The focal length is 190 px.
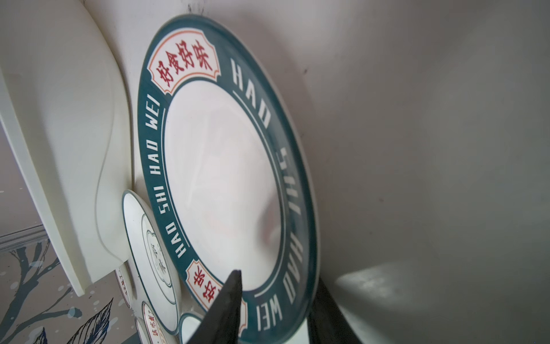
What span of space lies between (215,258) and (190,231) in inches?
1.53

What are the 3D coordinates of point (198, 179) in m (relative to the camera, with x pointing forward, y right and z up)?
(0.141, -0.055, -0.007)

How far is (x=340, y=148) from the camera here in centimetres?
7.1

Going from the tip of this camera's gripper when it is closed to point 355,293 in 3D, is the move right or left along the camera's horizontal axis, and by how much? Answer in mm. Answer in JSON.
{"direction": "right", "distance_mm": 36}

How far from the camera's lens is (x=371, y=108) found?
0.061 m

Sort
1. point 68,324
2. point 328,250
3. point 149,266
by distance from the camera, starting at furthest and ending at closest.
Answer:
point 68,324, point 149,266, point 328,250

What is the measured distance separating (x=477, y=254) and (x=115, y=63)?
0.310 metres

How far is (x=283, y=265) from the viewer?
90 mm

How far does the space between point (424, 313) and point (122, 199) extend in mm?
341

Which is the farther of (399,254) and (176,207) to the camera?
(176,207)

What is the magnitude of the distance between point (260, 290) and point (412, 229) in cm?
8.4

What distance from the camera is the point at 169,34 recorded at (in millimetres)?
99

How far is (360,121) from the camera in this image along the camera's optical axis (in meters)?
0.064

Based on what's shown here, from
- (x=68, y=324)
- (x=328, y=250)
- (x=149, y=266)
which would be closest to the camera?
(x=328, y=250)

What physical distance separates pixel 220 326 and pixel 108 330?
0.934m

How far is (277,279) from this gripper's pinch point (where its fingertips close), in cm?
0.3

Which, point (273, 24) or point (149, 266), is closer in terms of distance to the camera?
point (273, 24)

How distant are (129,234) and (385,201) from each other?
1.226 ft

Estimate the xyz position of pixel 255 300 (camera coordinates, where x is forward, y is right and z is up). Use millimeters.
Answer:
(111, -10, -70)

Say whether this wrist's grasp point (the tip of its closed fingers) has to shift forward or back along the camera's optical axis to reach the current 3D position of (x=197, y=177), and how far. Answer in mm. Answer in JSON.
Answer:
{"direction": "forward", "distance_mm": 45}

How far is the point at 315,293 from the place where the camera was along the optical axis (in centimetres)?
7.6

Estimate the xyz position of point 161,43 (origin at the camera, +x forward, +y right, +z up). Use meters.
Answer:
(0.107, -0.062, 0.065)

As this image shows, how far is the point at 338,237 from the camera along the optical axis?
82 millimetres

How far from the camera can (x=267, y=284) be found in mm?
103

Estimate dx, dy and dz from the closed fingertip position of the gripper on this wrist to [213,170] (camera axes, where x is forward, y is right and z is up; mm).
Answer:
(28, -37, 50)

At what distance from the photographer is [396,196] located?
63 millimetres

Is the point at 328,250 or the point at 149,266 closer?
the point at 328,250
